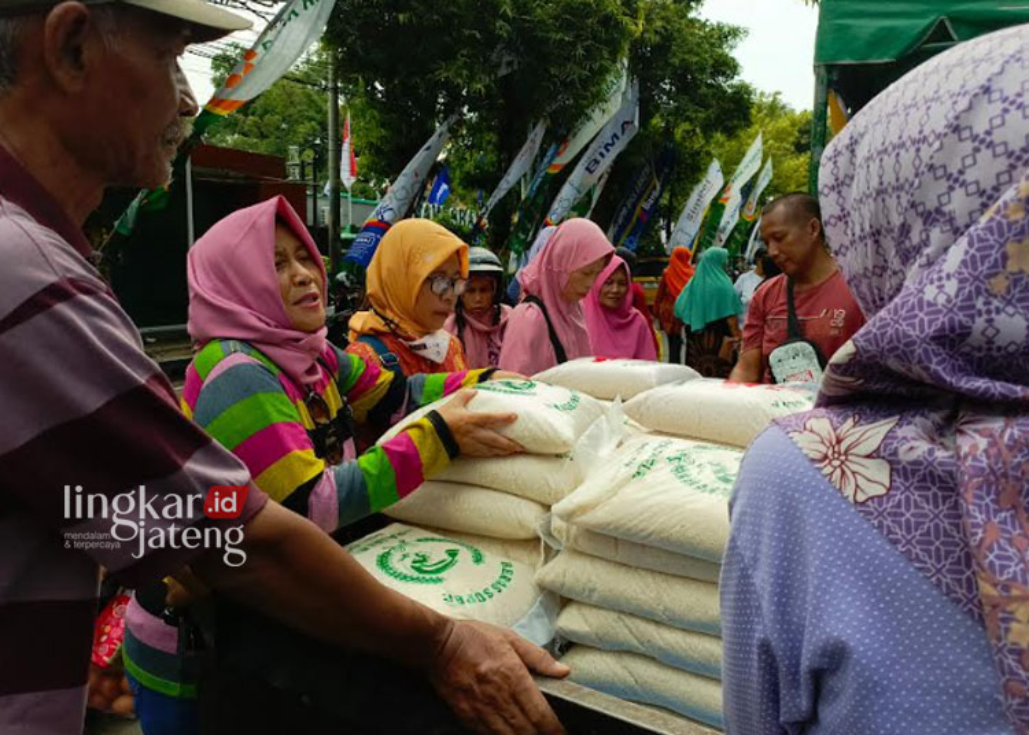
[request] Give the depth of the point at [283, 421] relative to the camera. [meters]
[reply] 1.596
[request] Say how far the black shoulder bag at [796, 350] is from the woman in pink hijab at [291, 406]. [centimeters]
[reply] 167.4
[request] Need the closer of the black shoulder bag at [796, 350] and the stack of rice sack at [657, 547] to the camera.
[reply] stack of rice sack
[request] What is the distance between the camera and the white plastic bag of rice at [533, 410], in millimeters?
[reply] 1836
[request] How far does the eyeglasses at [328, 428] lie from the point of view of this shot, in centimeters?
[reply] 181.8
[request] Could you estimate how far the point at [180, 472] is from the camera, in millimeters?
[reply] 1125
